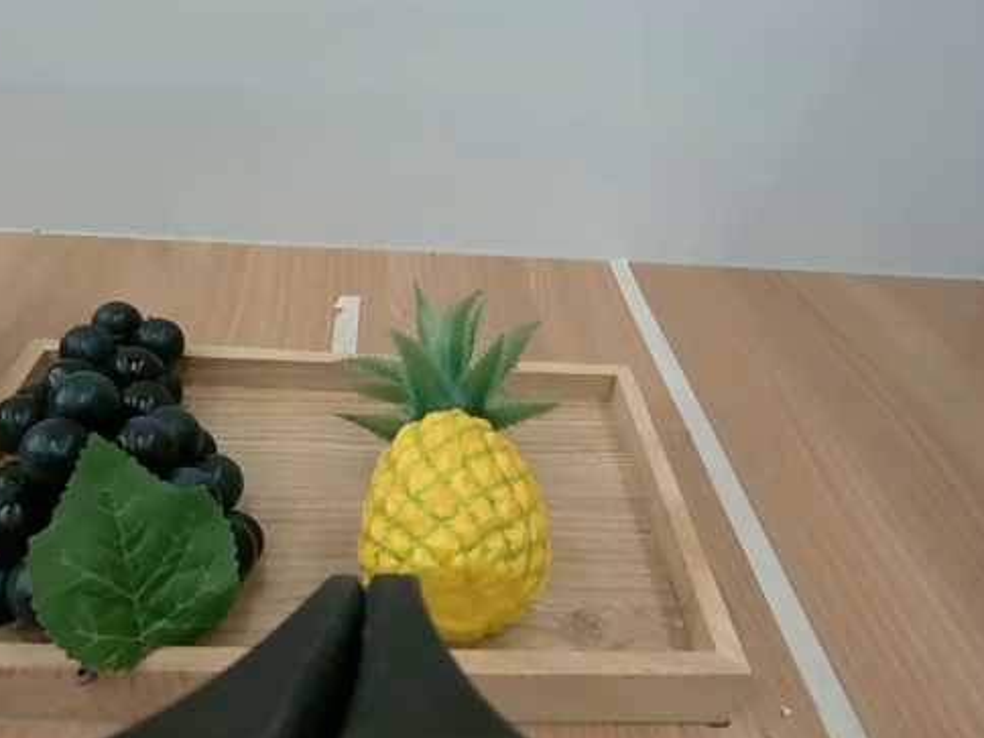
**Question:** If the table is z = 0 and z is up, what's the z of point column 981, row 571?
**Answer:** Approximately 0.0 cm

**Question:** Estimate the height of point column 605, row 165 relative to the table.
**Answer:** Approximately 6.0 cm

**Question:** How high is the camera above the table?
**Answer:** Approximately 21.8 cm

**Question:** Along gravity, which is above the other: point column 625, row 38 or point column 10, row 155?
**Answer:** Point column 625, row 38

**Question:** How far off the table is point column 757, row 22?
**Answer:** Approximately 14.3 cm

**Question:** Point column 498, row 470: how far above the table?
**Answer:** Approximately 6.5 cm

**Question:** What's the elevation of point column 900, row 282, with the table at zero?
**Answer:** Approximately 0.0 cm

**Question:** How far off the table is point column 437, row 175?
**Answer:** Approximately 4.8 cm

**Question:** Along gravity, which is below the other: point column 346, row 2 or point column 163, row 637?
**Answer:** Point column 163, row 637

